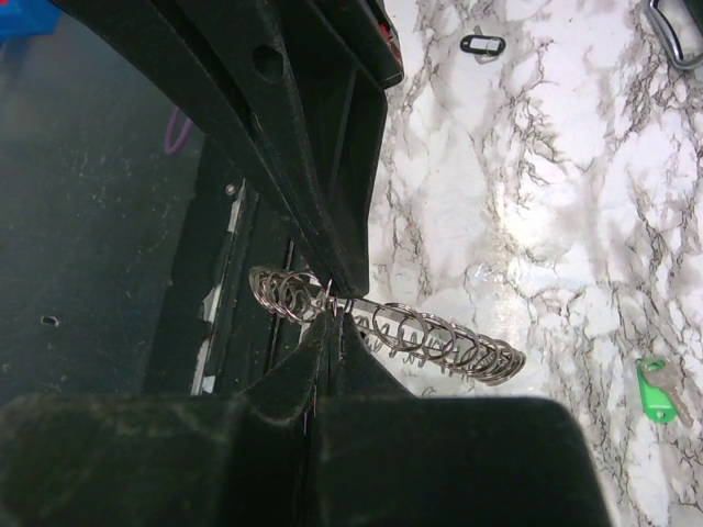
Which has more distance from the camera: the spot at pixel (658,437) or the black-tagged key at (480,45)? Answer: black-tagged key at (480,45)
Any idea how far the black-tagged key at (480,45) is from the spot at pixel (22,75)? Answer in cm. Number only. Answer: 62.7
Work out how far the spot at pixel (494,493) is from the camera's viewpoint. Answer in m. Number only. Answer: 0.030
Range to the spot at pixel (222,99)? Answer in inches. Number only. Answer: 4.8
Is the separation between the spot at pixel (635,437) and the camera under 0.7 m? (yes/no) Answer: yes
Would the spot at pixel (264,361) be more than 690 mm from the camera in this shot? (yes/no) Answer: no
